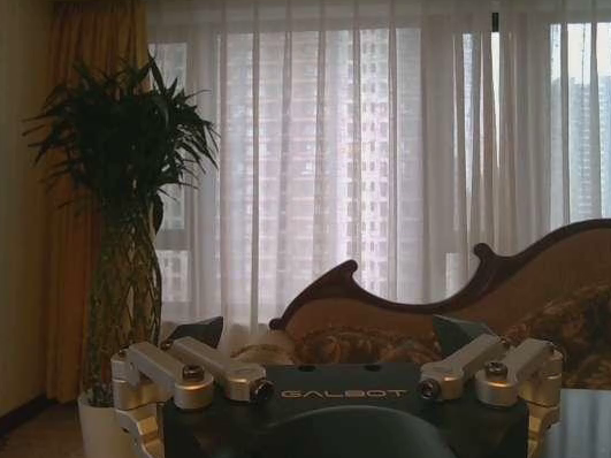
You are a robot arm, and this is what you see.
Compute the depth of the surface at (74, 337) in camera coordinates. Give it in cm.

250.4 cm

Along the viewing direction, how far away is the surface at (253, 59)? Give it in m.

2.566 m

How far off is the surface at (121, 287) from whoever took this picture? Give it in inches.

73.8 in

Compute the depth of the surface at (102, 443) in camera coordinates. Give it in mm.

1752 mm

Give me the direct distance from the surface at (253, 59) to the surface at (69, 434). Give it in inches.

86.4 in

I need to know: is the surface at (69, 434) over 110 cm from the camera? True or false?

true

